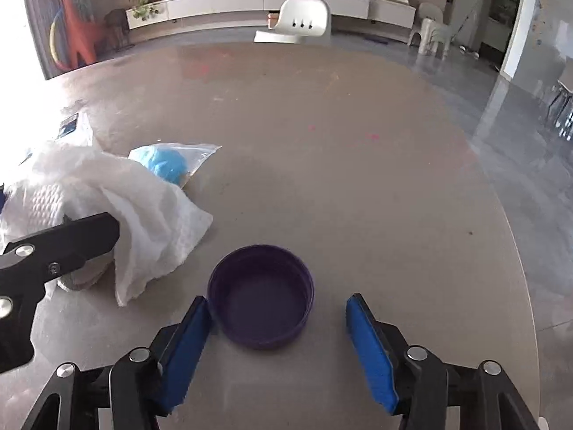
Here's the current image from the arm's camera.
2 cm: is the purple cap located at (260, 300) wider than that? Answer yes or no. Yes.
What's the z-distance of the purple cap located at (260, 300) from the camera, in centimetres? 12.1 cm.
